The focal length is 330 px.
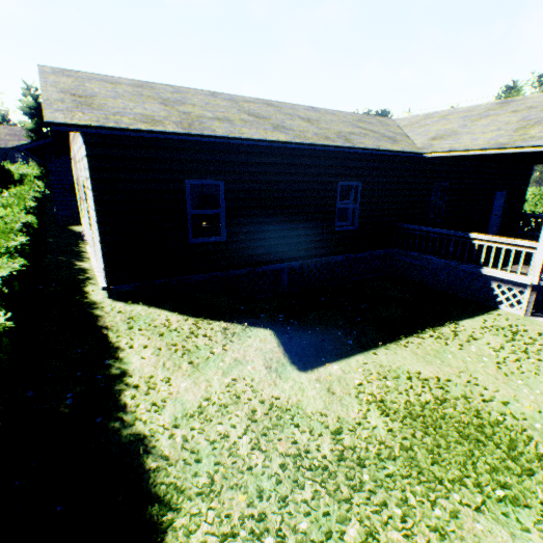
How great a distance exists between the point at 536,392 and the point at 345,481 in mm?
4309

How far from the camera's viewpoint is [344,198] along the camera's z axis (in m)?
14.9

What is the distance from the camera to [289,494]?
3856 millimetres

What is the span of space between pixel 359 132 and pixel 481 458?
10476 millimetres

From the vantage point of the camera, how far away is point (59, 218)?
794 inches

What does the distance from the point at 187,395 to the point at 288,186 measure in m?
6.71

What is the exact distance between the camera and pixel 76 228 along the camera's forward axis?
19032 millimetres

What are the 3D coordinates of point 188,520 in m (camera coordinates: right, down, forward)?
(-0.92, 2.77, 3.55)

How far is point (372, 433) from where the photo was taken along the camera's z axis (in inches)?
188

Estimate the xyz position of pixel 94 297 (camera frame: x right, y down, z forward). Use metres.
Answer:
(-4.35, 0.66, 8.30)

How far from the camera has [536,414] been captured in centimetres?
523

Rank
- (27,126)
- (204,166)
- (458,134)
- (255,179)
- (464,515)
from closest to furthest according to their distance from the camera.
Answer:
(464,515) < (204,166) < (255,179) < (458,134) < (27,126)

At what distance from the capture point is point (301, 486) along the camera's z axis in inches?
154

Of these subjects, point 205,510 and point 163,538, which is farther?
point 205,510

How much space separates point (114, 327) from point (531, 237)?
1924 centimetres

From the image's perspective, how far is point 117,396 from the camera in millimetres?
5300

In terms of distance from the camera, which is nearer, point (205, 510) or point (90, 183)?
point (205, 510)

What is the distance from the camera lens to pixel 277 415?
5.16 meters

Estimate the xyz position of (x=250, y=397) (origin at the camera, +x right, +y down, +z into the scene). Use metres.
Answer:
(-0.35, 2.15, 5.55)

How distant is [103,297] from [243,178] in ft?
15.6

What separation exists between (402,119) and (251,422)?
17115 mm

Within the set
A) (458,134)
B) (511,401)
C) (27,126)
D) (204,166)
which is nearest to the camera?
(511,401)

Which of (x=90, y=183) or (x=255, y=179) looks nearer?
(x=90, y=183)
